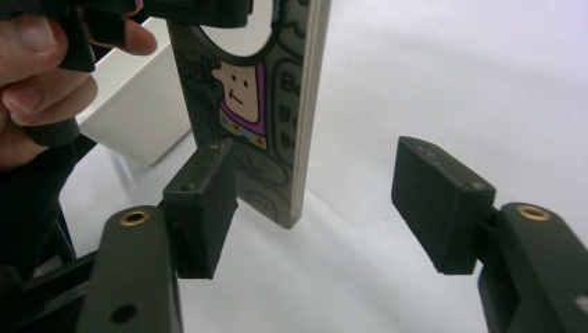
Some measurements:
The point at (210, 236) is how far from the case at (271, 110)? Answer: 66 millimetres
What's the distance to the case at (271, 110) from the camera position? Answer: 128 millimetres
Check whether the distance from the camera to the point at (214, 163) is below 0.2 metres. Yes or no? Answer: yes
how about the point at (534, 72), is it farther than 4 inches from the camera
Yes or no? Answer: yes
